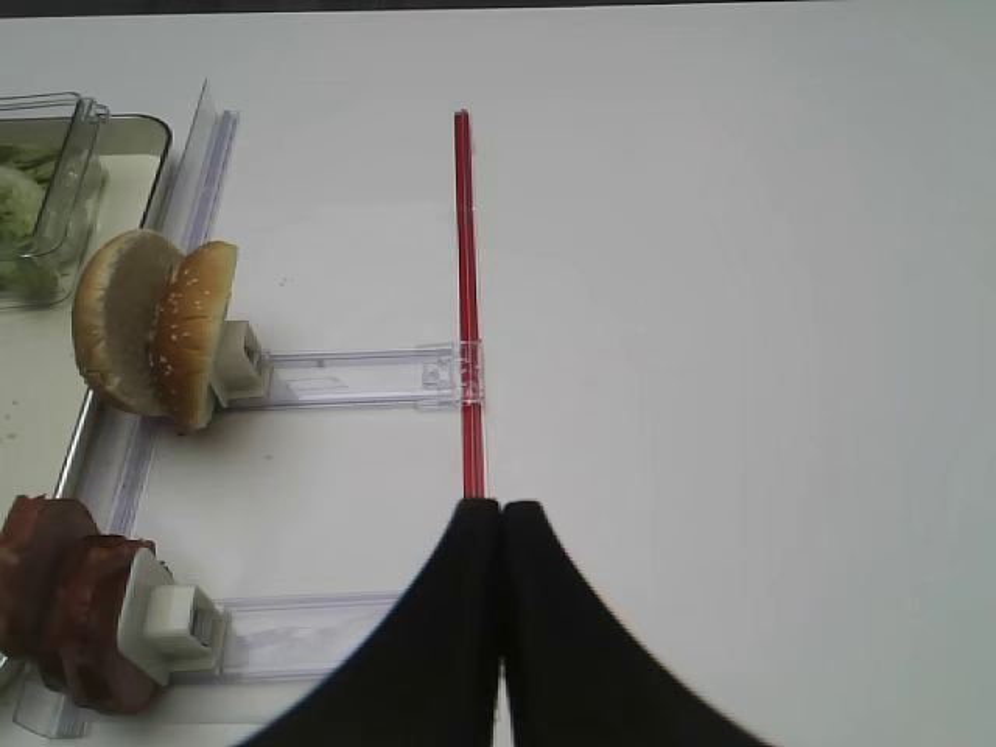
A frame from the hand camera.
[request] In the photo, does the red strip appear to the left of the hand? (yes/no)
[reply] Yes.
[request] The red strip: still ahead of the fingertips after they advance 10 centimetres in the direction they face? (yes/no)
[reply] Yes.
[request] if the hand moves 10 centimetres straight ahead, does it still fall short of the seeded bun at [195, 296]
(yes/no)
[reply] Yes.
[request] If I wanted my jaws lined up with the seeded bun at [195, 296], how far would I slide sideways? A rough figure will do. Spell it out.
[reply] Thirteen centimetres left.
